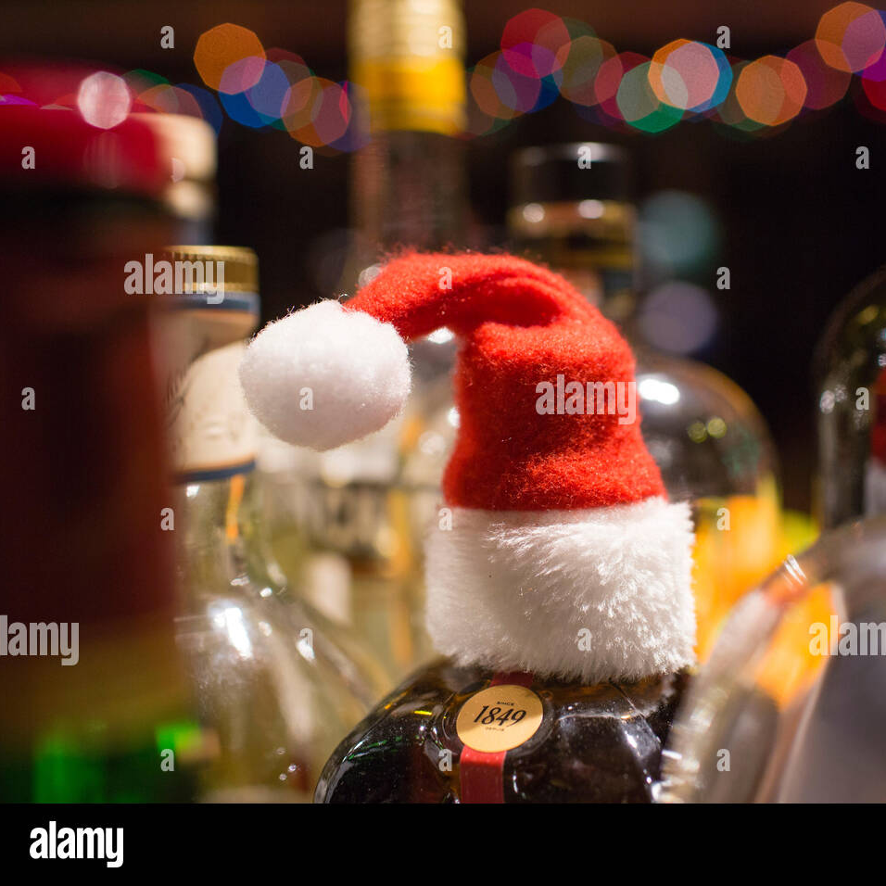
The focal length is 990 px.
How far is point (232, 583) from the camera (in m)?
0.401
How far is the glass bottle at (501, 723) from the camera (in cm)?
33.5
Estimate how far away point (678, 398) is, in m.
0.570
